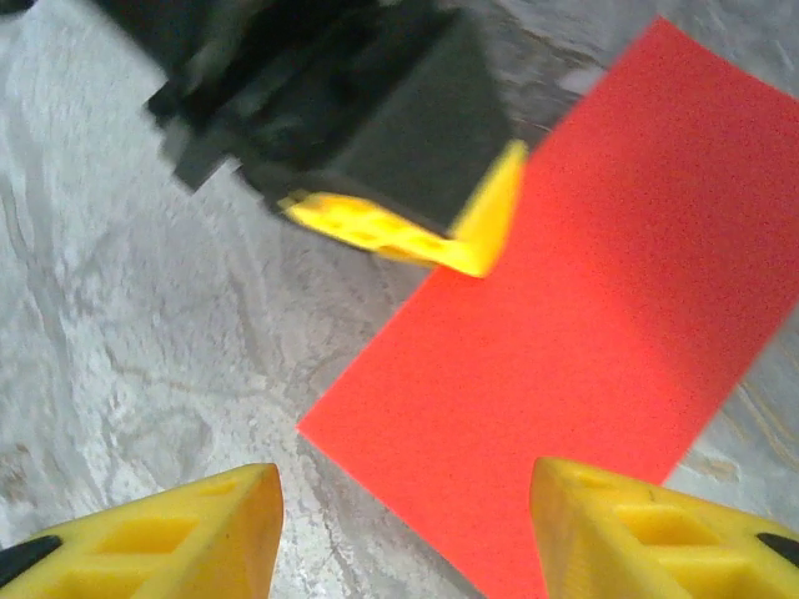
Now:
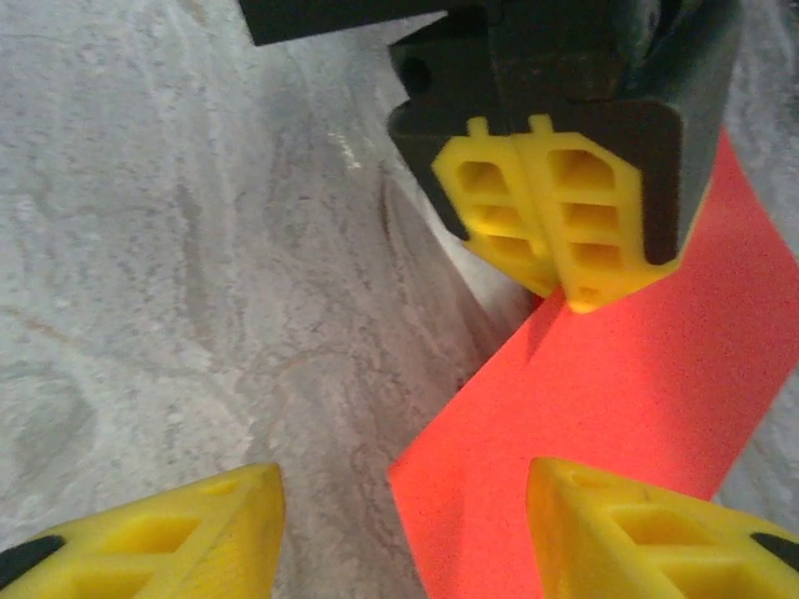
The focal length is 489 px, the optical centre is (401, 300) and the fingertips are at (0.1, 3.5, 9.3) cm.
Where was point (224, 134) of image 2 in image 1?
[247, 228]
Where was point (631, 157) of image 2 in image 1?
[349, 193]
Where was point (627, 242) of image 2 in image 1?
[421, 234]
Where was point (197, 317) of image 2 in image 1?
[254, 355]
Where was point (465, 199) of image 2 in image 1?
[340, 232]
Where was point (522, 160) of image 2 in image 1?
[324, 208]
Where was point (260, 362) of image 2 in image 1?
[296, 374]
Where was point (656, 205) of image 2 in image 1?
[400, 210]
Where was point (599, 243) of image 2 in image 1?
[418, 237]
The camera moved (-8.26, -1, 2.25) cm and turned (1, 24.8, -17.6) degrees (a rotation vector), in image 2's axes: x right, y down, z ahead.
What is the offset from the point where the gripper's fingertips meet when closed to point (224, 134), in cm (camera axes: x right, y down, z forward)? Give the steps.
Same point in image 1: (247, 228)
Lens distortion: small
Without the rotation = (247, 228) rotated by (-1, -24.8, 17.6) degrees = (3, 126)
Shift in x = 3 - 224 = -221 px
Pixels from centre = 3 - 401 = -398 px
Depth = (focal length * move right - pixels from centre * move ahead) / shift = (489 * (-8.26) - (-398) * 2.25) / (-221) = (-4039.14 - (-895.5)) / (-221) = -3143.64 / (-221) = 14.2 cm
Right of the camera = (x - centre x) * depth / focal length = (224 - 401) * 14.2 / 489 = -5.1 cm
Down from the camera = (y - centre y) * depth / focal length = (134 - 300) * 14.2 / 489 = -4.8 cm
Offset = (right, down, depth) - fingertips = (-5.1, -4.8, 14.2) - (0.1, 3.5, 9.3) = (-5.2, -8.3, 4.9) cm
Between the fingers? no
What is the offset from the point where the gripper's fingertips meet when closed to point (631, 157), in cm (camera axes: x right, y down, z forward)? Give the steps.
Same point in image 1: (349, 193)
Lens distortion: small
Without the rotation = (349, 193) rotated by (-1, -24.8, 17.6) degrees = (155, 140)
Shift in x = 155 - 631 = -476 px
Pixels from centre = 155 - 401 = -246 px
Depth = (focal length * move right - pixels from centre * move ahead) / shift = (489 * (-8.26) - (-246) * 2.25) / (-476) = (-4039.14 - (-553.5)) / (-476) = -3485.64 / (-476) = 7.3 cm
Right of the camera = (x - centre x) * depth / focal length = (631 - 401) * 7.3 / 489 = 3.4 cm
Down from the camera = (y - centre y) * depth / focal length = (157 - 300) * 7.3 / 489 = -2.1 cm
Offset = (right, down, depth) - fingertips = (3.4, -2.1, 7.3) - (0.1, 3.5, 9.3) = (3.3, -5.6, -2.0) cm
Between the fingers? no
